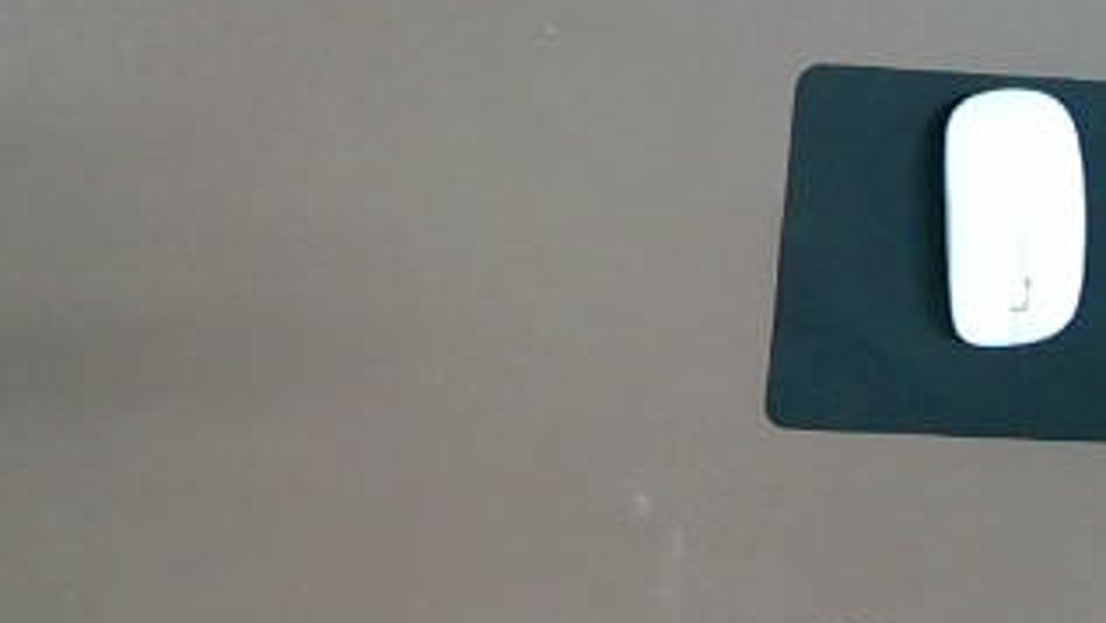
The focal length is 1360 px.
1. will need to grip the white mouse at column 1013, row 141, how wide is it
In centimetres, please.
roughly 5.7 cm
